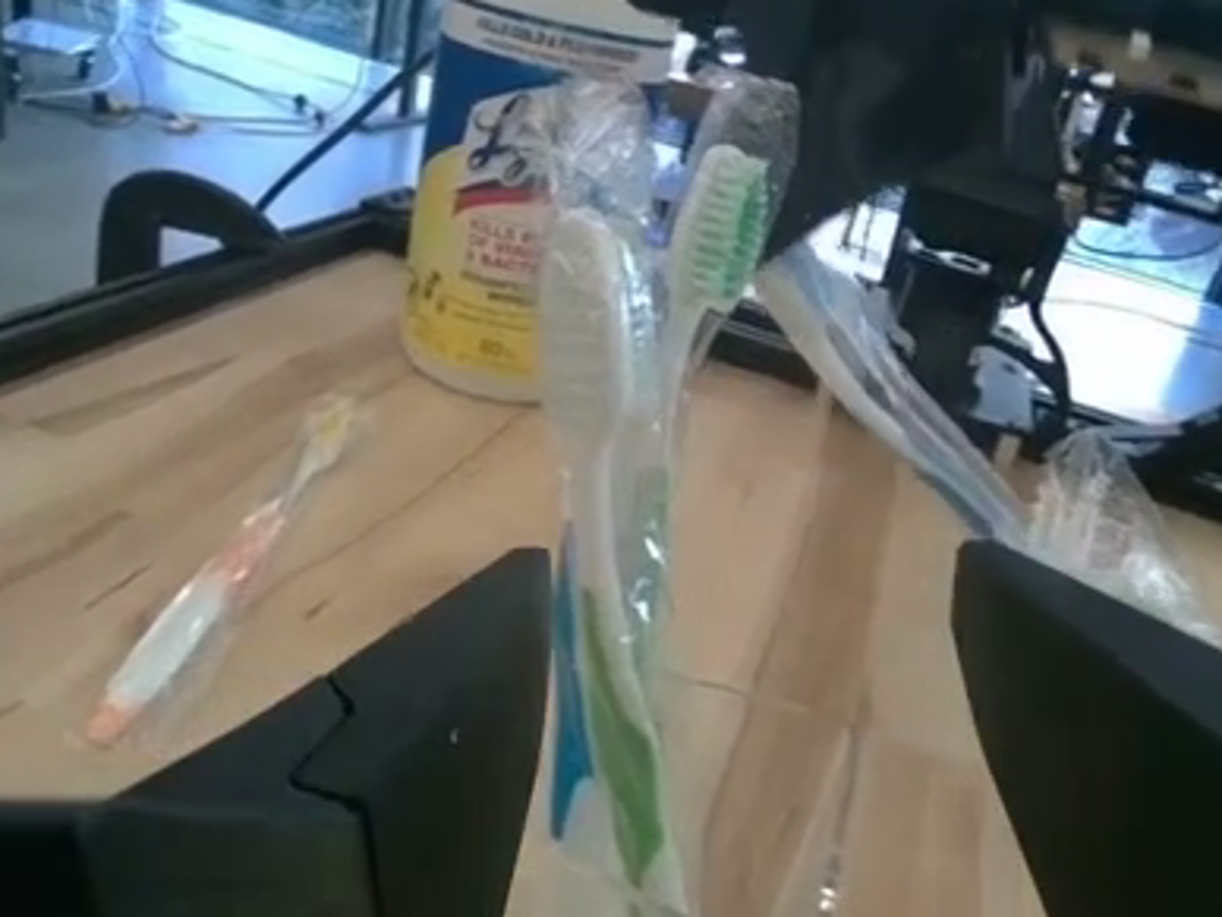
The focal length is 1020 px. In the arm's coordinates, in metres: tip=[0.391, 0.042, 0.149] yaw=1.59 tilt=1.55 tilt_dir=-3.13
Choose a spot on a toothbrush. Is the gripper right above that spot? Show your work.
Toothbrush: at (596, 335)
Going straight down, the gripper lands: below the picture
Offset right in the picture ≈ -0.022 m
Offset up in the picture ≈ 0.040 m
Picture right, in the arm's axes = (cos(yaw), sin(yaw)) = (cos(1.59), sin(1.59)) = (-0.019, 1.000)
Picture up, in the arm's axes = (-sin(yaw), cos(yaw)) = (-1.000, -0.019)
Move = offset right × picture right + offset up × picture up = -0.022 × (-0.019, 1.000) + 0.040 × (-1.000, -0.019) = (-0.040, -0.023) m
New position = tip + move = (0.391, 0.042) + (-0.040, -0.023) = (0.351, 0.019) m
Distance to move = √((-0.040)² + (-0.023)²) = 0.046 m
Lined up (within 0.02 m)? 0.046 ≥ 0.02, so no
